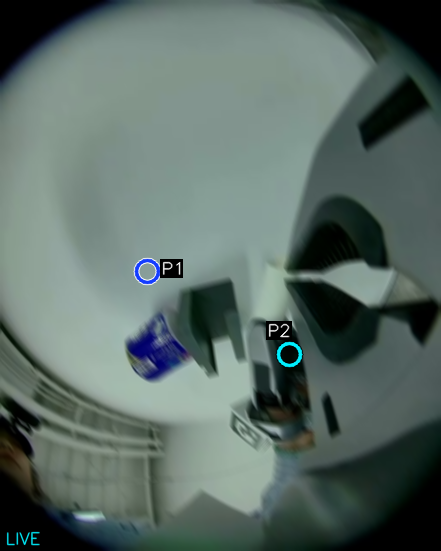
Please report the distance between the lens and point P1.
20.9 cm

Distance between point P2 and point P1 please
25.9 cm

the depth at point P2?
15.6 cm

